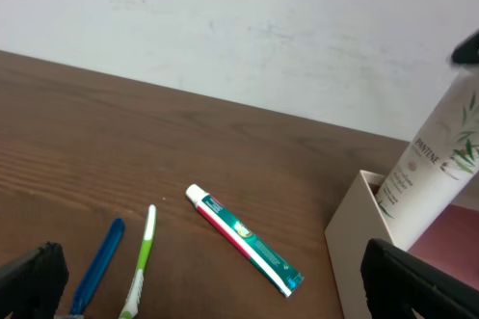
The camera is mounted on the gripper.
- To be placed on the toothpaste tube, does the white cap at (197, 194) have to go down or up in the frame?
a. up
b. down
- b
- which direction does the toothpaste tube need to be dragged to reach the white cap at (197, 194), right or left?
a. left
b. right
- a
- Does a forward translation of 0.08 metres leave the gripper's fingertips short of the point level with the toothpaste tube?
a. Yes
b. No
- a
- Would a 0.5 metres forward shift leave the gripper's fingertips beyond the white cap at (197, 194)?
a. No
b. Yes
- b
